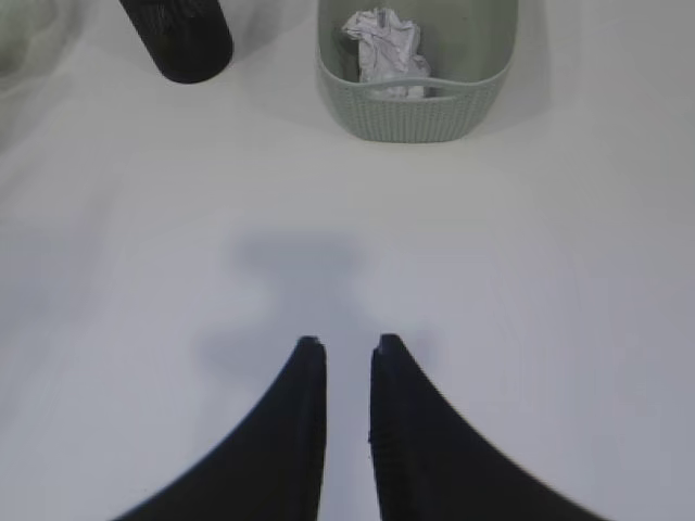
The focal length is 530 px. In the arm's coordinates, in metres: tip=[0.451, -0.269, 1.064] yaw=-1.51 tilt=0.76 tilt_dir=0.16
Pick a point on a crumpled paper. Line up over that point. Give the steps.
Crumpled paper: at (382, 42)
Where the gripper would land: (377, 401)
Gap right in the picture ≈ 0.015 m
Gap up in the picture ≈ 0.291 m
Picture right, in the arm's axes = (cos(yaw), sin(yaw)) = (cos(-1.51), sin(-1.51)) = (0.061, -0.998)
Picture up, in the arm's axes = (-sin(yaw), cos(yaw)) = (0.998, 0.061)
Move = gap right * picture right + gap up * picture up = 0.015 * (0.061, -0.998) + 0.291 * (0.998, 0.061) = (0.291, 0.003) m
Goal = tip + move = (0.451, -0.269) + (0.291, 0.003) = (0.742, -0.266) m
Length of the move = sqrt(0.291^2 + 0.003^2) = 0.291 m
Already lined up (within 0.02 m)? 0.291 >= 0.02, so no
